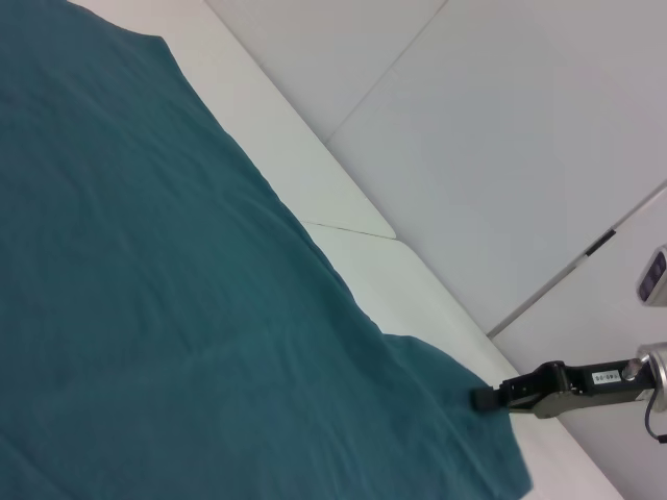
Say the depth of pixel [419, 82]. 880 mm
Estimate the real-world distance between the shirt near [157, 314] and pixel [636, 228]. 582 mm
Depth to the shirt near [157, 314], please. 378 mm
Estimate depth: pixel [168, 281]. 410 mm
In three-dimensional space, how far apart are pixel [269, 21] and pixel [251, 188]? 508 mm
